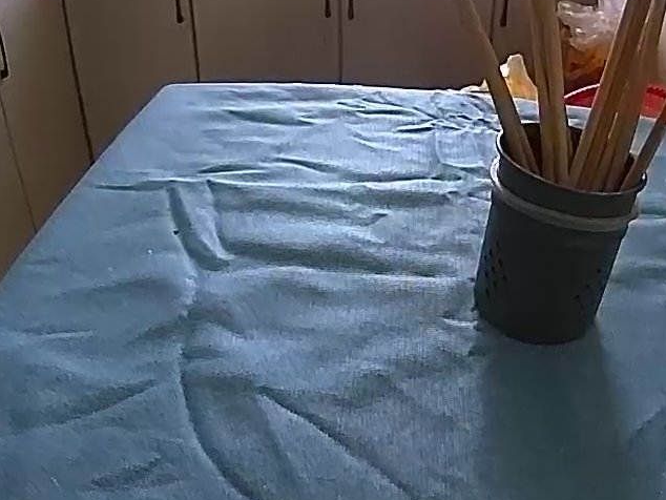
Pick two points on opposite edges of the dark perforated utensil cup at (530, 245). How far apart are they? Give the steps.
Real size: about 7.3 cm
Opposite edges: (484, 229), (610, 274)
Apparent size = sqrt((610 - 484)^2 + (274 - 229)^2) = 134 px
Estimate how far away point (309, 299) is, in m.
0.38
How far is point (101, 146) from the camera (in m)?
1.73
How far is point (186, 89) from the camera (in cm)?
64.6
